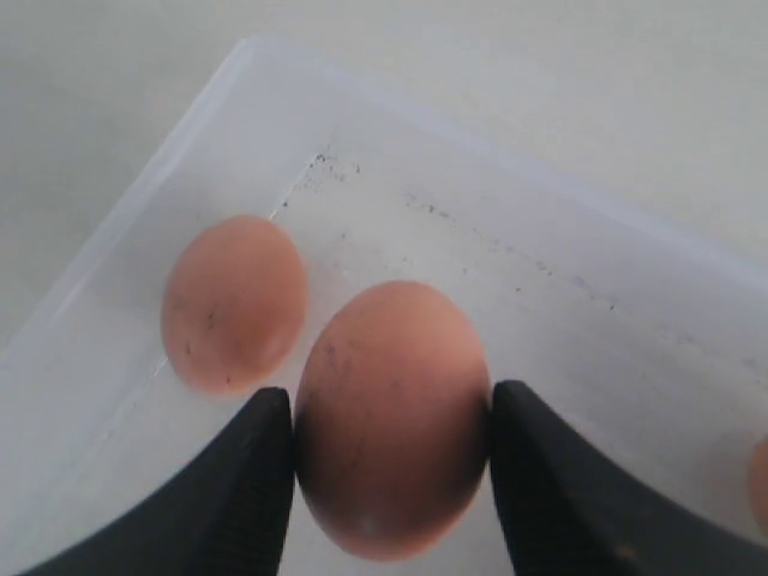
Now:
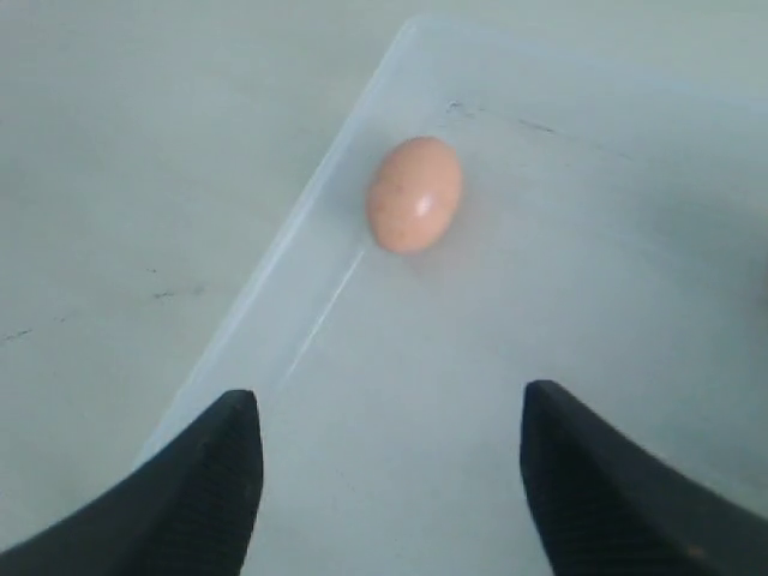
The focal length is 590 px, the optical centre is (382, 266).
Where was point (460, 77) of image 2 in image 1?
[329, 120]
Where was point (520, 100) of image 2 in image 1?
[407, 164]
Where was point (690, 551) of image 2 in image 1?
on the gripper
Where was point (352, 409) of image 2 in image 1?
out of view
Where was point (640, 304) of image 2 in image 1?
hidden
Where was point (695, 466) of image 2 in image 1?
out of view
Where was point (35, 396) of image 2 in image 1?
out of view
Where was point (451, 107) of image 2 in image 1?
[315, 161]
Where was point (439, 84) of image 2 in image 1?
[301, 126]
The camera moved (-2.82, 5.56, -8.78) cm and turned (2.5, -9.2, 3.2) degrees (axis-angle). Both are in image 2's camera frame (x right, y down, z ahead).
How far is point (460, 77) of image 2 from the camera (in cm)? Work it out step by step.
In image 1: (329, 120)
Lens distortion: small
With the camera's turn undone = (329, 120) rotated by (-2.5, 9.2, -3.2) degrees = (417, 148)
Shift in y = 148 - 77 = 71 px
Pixels from centre = 148 - 266 = -118 px
Depth = (focal length * move down - pixels from centre * move ahead) / shift = (590 * 5.56 - (-118) * (-8.78)) / 71 = (3280.4 - 1036.04) / 71 = 2244.36 / 71 = 31.6 cm
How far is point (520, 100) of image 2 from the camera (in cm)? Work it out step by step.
In image 1: (407, 164)
Lens distortion: small
With the camera's turn undone = (407, 164) rotated by (-2.5, 9.2, -3.2) degrees = (498, 185)
Shift in y = 185 - 100 = 85 px
Pixels from centre = 185 - 266 = -81 px
Depth = (focal length * move down - pixels from centre * move ahead) / shift = (590 * 5.56 - (-81) * (-8.78)) / 85 = (3280.4 - 711.18) / 85 = 2569.22 / 85 = 30.2 cm
